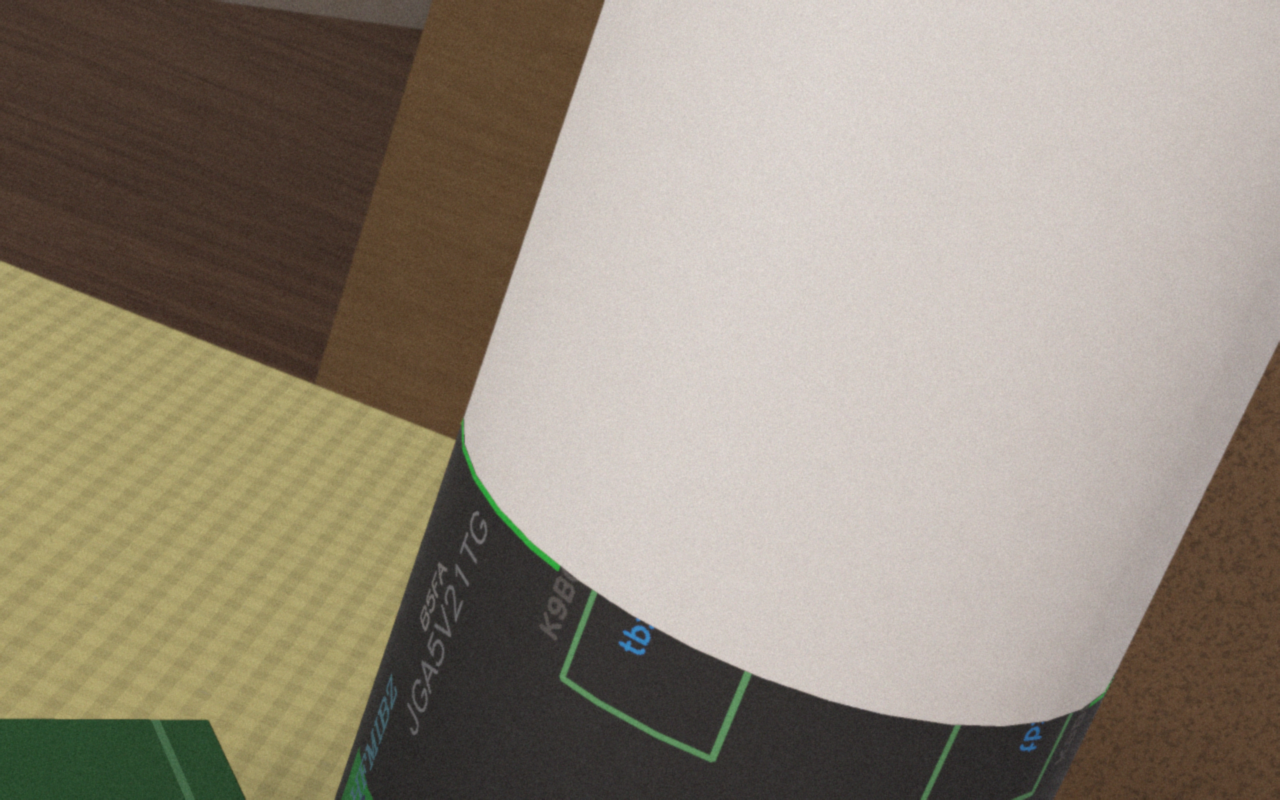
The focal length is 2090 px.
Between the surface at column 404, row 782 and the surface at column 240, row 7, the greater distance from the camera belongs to the surface at column 240, row 7.
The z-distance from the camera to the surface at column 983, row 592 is 9 in.
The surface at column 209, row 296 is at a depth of 101 in.
